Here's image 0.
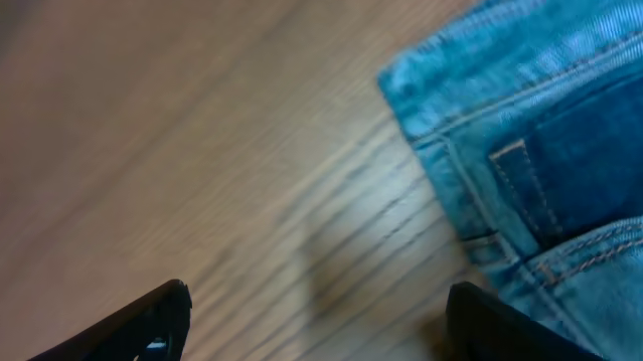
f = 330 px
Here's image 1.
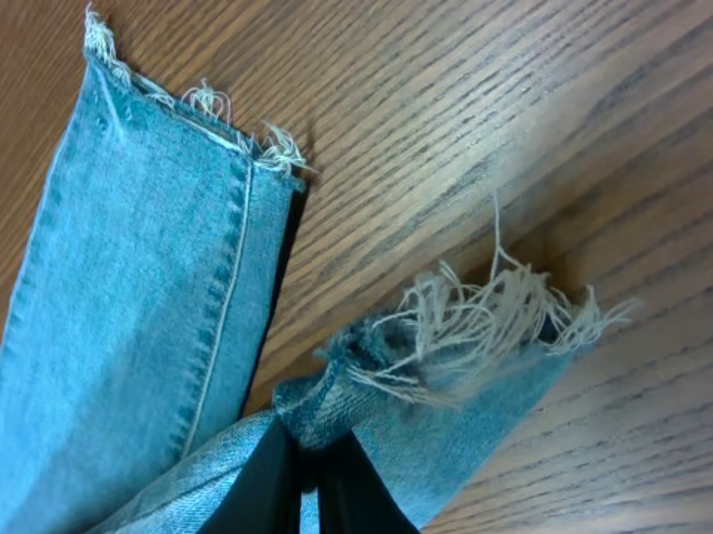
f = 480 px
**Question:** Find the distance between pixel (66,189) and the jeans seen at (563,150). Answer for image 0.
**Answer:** 28.8 centimeters

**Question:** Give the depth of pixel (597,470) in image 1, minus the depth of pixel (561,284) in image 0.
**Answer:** 4.8 centimeters

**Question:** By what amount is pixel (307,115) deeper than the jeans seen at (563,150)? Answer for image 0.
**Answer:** 4.5 centimeters

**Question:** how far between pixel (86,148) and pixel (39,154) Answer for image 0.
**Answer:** 4.9 centimeters

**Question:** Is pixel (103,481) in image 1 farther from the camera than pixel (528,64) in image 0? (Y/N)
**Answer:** Y

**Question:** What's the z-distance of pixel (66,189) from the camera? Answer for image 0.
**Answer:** 22.5 centimeters

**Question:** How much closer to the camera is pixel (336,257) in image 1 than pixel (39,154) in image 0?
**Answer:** 5.1 centimeters

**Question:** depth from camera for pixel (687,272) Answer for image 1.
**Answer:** 14.8 centimeters

